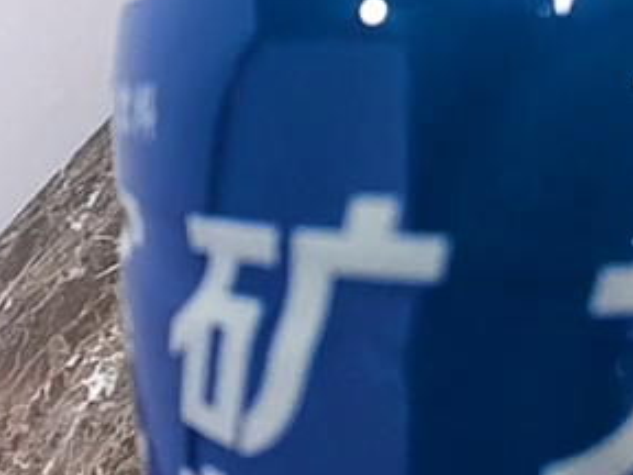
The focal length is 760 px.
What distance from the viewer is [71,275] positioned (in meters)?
0.500

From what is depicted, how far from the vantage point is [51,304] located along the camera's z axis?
1.595ft

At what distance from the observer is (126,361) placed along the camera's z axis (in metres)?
0.411

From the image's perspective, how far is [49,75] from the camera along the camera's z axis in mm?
644

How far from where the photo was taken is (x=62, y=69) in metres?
0.652

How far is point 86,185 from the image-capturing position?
0.582 metres

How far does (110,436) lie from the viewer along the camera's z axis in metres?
0.376
